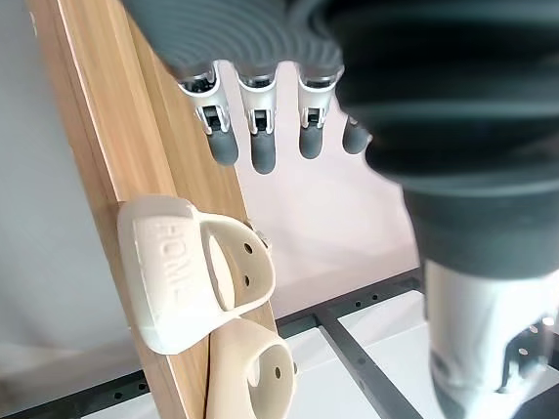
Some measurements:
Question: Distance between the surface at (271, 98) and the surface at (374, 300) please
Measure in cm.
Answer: 44.0 cm

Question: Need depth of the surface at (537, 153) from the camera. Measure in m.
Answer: 0.047 m

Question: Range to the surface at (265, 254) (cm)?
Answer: 24.3 cm

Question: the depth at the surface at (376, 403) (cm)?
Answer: 27.8 cm

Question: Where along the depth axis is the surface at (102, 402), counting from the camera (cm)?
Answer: 41.2 cm

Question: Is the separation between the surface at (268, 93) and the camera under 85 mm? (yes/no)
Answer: No

